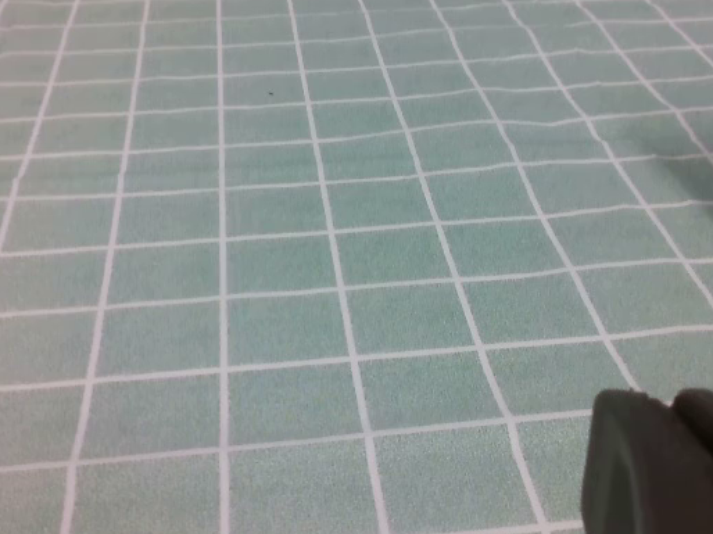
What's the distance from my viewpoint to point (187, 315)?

350 mm

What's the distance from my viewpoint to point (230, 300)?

356 mm

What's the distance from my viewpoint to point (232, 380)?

322 mm

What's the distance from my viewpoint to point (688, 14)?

556 mm

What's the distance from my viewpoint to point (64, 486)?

288 mm

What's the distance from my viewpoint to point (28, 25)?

567 mm

